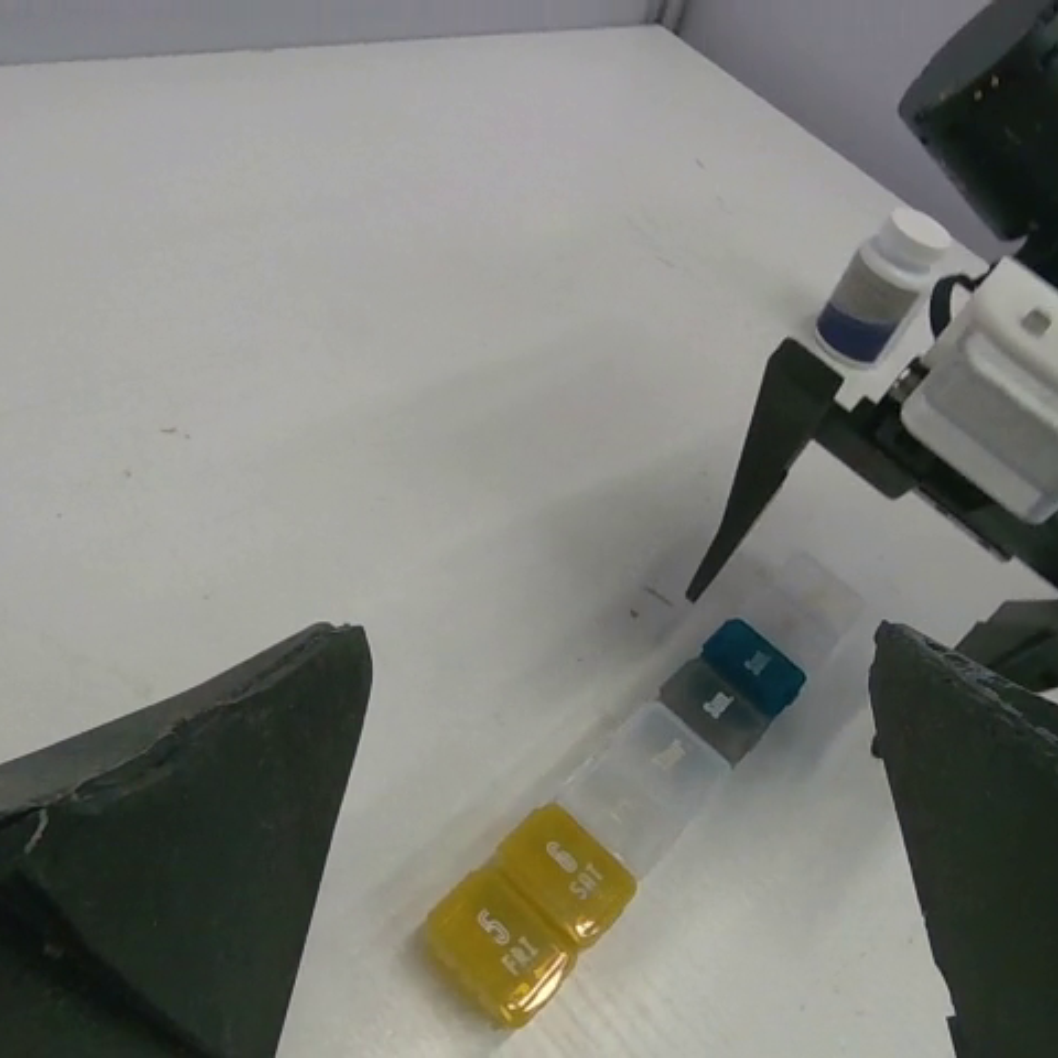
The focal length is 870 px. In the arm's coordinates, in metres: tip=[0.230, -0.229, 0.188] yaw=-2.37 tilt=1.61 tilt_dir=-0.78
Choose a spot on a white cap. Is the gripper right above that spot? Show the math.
White cap: pixel (909, 236)
Going straight down, the gripper lands at: (468, 920)
Error right in the image ≈ 0.187 m
Error up in the image ≈ 0.363 m
Image right, in the arm's axes = (cos(yaw), sin(yaw)) = (cos(-2.37), sin(-2.37)) = (-0.717, -0.697)
Image up, in the arm's axes = (-sin(yaw), cos(yaw)) = (0.697, -0.717)
Move = error right × image right + error up × image up = 0.187 × (-0.717, -0.697) + 0.363 × (0.697, -0.717) = (0.119, -0.391) m
Target = tip + move = (0.230, -0.229) + (0.119, -0.391) = (0.349, -0.620) m
Length of the move = √(0.119² + (-0.391)²) = 0.409 m
Lined up (within 0.02 m)? 0.409 ≥ 0.02, so no
